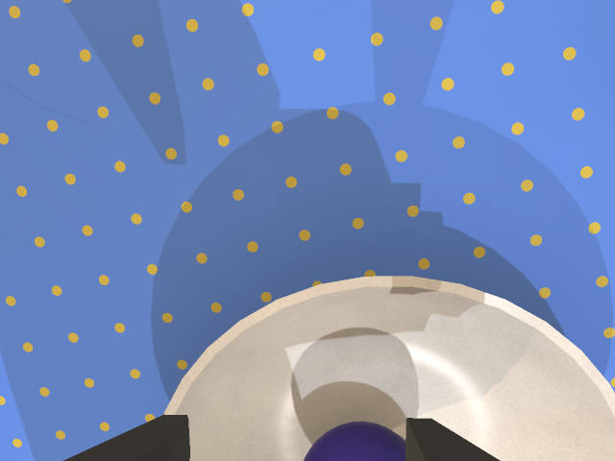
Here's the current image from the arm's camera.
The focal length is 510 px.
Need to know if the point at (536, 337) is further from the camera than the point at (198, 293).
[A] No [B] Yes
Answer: A
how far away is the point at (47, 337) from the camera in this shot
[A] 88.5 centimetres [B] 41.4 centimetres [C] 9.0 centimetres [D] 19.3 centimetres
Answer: D
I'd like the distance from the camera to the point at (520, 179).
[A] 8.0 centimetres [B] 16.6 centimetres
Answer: B
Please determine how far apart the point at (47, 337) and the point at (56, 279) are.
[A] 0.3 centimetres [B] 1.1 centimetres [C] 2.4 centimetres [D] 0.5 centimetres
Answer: C
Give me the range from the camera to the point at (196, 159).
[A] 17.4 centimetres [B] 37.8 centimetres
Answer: A
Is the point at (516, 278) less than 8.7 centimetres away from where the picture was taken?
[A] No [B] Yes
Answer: A
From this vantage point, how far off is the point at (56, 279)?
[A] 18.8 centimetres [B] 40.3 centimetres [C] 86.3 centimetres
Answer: A
